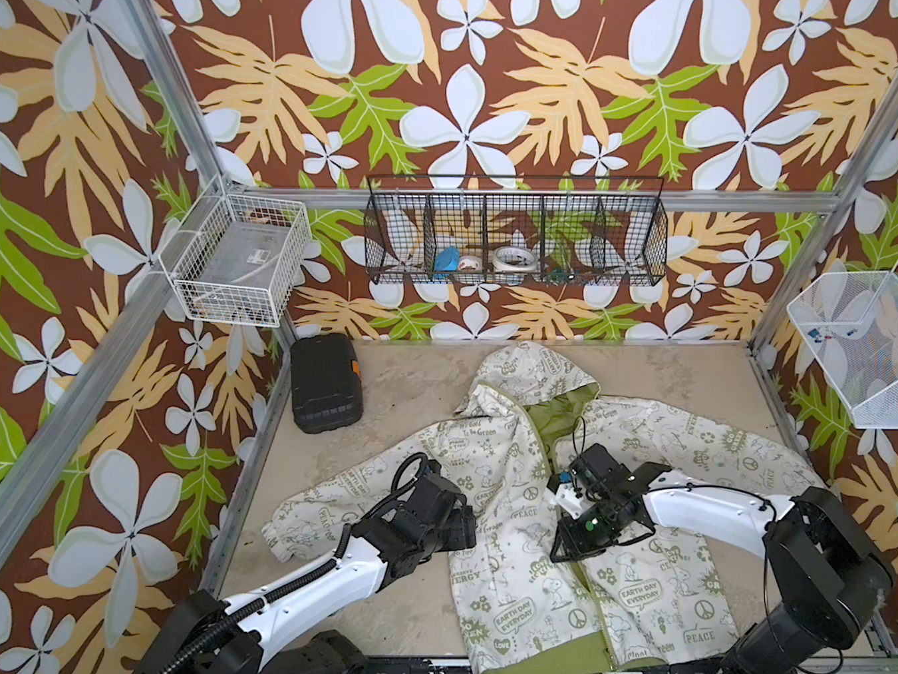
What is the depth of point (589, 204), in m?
0.947
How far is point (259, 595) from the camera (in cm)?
46.5
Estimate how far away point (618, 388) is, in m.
1.156
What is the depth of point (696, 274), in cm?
112.2
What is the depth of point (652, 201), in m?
0.938
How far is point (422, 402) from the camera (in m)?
1.128
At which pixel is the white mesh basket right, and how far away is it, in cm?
(871, 331), 89.2 cm
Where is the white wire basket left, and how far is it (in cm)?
(237, 256), 87.3 cm
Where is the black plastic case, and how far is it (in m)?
(324, 369), 1.106 m
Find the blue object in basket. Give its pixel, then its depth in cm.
(447, 260), 95.2 cm
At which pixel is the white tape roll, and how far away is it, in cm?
(506, 258), 100.7 cm
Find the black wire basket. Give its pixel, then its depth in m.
(524, 230), 1.012 m
